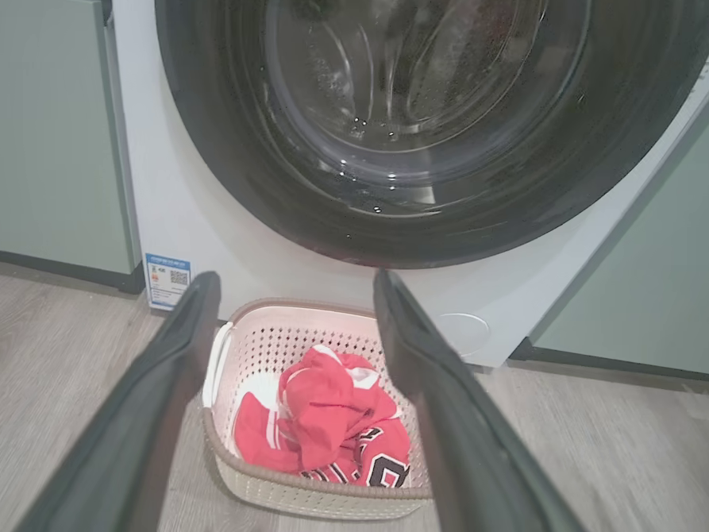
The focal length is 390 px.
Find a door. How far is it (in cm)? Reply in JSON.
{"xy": [428, 88], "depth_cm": 42.6}
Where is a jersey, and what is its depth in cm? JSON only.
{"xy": [325, 421], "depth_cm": 43.3}
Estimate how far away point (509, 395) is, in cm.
68.0
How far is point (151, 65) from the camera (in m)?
0.404
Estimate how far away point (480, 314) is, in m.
0.593
